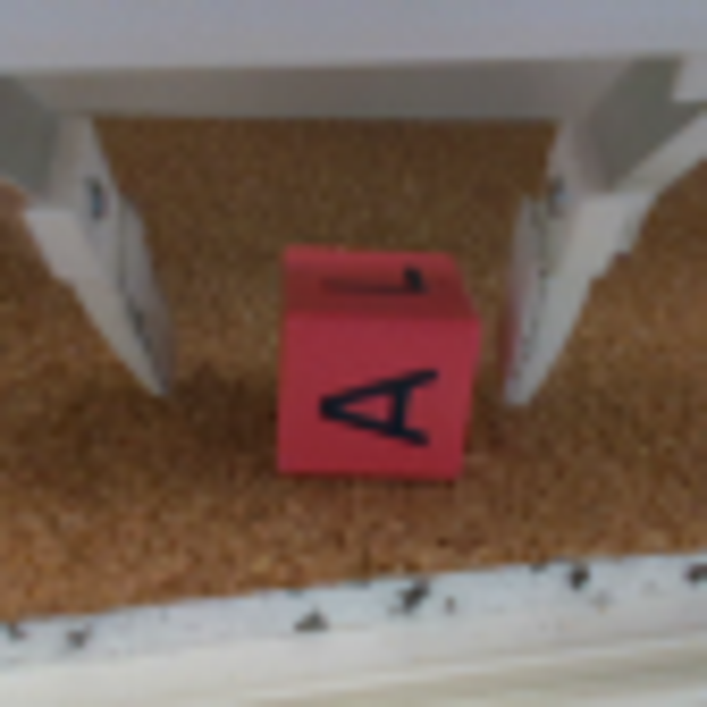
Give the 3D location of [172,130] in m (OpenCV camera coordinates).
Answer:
(-0.081, -0.096, 0.378)

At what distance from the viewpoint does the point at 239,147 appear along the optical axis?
0.366 m

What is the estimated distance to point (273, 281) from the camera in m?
0.250

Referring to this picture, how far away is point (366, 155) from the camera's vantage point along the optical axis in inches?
14.61

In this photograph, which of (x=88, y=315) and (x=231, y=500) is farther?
(x=88, y=315)

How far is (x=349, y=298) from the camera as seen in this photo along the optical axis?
0.168m

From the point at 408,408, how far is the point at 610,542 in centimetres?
4.4

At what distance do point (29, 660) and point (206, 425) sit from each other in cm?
5.7

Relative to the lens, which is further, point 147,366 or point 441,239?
point 441,239

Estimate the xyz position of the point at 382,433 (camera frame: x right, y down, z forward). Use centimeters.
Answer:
(0.4, 1.5, 16.9)

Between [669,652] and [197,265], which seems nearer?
[669,652]

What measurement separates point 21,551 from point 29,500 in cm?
1.3

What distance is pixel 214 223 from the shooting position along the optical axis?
28.8 centimetres

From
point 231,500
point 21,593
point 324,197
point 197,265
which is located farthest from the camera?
point 324,197

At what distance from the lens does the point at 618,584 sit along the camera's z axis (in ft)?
0.532

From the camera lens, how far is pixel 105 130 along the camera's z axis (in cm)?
37.2

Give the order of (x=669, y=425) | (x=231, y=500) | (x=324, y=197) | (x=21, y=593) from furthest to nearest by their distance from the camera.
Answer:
(x=324, y=197) > (x=669, y=425) > (x=231, y=500) > (x=21, y=593)

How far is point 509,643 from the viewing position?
0.505ft

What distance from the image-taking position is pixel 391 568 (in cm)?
15.0

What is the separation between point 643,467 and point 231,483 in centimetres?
8.4

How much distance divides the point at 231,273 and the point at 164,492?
0.102m

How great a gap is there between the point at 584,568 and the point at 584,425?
0.146 ft

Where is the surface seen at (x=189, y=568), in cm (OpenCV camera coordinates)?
(-2.8, 3.5, 14.6)
